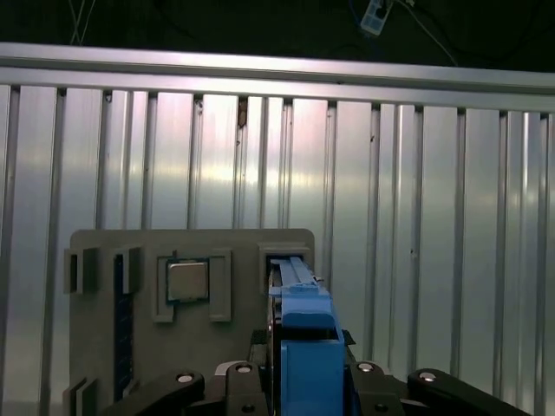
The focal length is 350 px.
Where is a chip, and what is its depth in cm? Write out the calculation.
Location: (186, 280)
Endpoints: (187, 260), (187, 301)
Apparent size = 301 - 260 = 41 px
Actual size ≈ 3.4 cm
Distance from the camera = focal length · actual size / apparent size = 350 · 3.4 / 41 = 29.0 cm
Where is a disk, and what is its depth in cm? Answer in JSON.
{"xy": [303, 343], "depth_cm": 11.6}
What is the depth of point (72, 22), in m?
1.147
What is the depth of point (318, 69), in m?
0.307
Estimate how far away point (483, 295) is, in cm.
30.9
